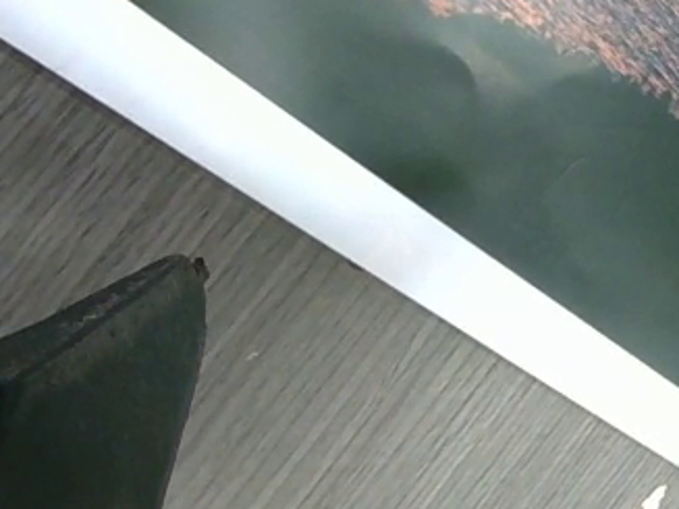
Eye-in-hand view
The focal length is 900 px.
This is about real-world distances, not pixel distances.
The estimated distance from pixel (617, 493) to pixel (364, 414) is 8 centimetres.
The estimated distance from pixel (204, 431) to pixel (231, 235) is 4 centimetres.
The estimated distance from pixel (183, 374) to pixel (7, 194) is 4 centimetres.
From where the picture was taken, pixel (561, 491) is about 22 centimetres away.
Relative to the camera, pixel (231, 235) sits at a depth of 17 centimetres.
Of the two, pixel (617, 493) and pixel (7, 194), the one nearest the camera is pixel (7, 194).
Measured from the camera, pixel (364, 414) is 19 centimetres away.
